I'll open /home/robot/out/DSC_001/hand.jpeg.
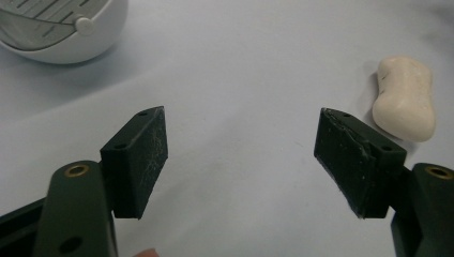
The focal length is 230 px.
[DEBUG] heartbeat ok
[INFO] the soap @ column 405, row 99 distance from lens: 7.5 inches
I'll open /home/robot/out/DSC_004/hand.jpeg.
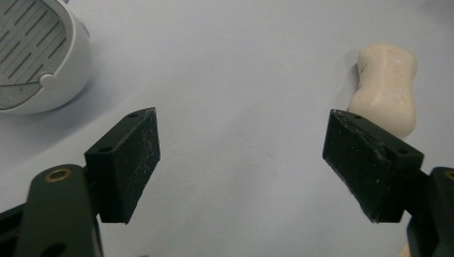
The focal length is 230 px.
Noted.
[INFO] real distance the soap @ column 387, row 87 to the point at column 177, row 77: 7.0 inches
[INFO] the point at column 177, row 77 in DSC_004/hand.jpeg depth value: 8.3 inches
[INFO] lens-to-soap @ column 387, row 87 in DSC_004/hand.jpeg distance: 7.4 inches
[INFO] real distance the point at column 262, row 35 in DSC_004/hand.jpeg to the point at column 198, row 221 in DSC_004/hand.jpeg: 7.5 inches
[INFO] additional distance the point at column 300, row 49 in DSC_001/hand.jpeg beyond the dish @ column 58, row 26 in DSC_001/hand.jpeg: 4.2 inches
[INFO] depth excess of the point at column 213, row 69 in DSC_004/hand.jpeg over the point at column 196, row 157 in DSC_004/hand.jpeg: 1.6 inches
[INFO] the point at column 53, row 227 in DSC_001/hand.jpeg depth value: 2.0 inches
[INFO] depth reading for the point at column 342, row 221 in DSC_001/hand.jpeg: 6.2 inches
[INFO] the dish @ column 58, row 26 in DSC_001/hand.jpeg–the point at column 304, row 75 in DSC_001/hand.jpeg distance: 7.6 inches
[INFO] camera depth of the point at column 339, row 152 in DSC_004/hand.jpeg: 3.7 inches
